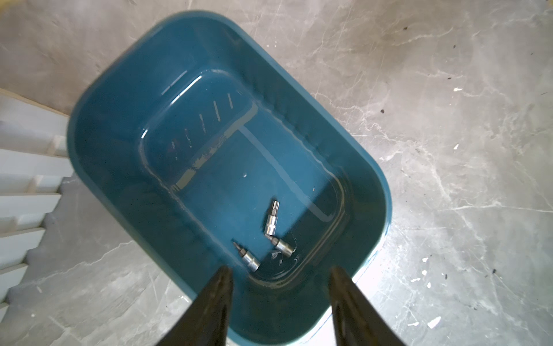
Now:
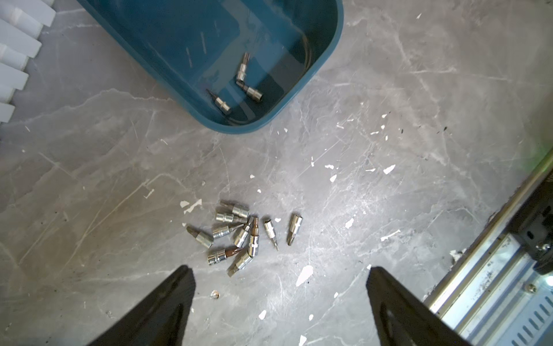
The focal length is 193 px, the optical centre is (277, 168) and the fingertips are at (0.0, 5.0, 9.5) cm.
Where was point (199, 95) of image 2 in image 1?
[222, 248]
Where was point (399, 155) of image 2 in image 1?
[444, 305]
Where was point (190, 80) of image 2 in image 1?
[212, 228]
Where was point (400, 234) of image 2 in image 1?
out of view
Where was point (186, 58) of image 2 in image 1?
[210, 199]
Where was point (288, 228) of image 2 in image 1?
out of view
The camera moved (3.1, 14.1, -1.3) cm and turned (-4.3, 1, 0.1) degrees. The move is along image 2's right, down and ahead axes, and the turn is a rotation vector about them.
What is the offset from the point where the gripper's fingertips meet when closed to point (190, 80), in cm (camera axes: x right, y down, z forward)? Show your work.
Same point in image 1: (212, 228)
Lens distortion: small
Without the rotation = (212, 228) rotated by (4.3, -1, -0.1) degrees = (210, 213)
Shift in y = 213 - 80 = 133 px
Pixels from centre = 213 - 168 = 45 px
Depth = (focal length × move down - pixels from centre × move ahead) / shift = (193 × 14.1 - 45 × (-1.3)) / 133 = (2721.3 - (-58.5)) / 133 = 2779.8 / 133 = 20.9 cm
Right of the camera ≈ -9.5 cm
Down from the camera ≈ -8.9 cm
From the fingertips = (right, down, depth) - fingertips = (-9.5, -8.9, 20.9) - (0.0, 5.0, 9.5) = (-9.5, -13.9, 11.4) cm
Between the fingers? no
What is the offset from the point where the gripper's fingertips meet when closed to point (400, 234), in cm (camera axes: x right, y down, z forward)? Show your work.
Same point in image 1: out of view, so can't triangulate
Depth by eye ≈ 23.8 cm
Right of the camera ≈ 15.1 cm
Down from the camera ≈ 7.7 cm
From the fingertips = (right, down, depth) - fingertips = (15.1, 7.7, 23.8) - (0.0, 5.0, 9.5) = (15.1, 2.7, 14.3) cm
Between the fingers? no
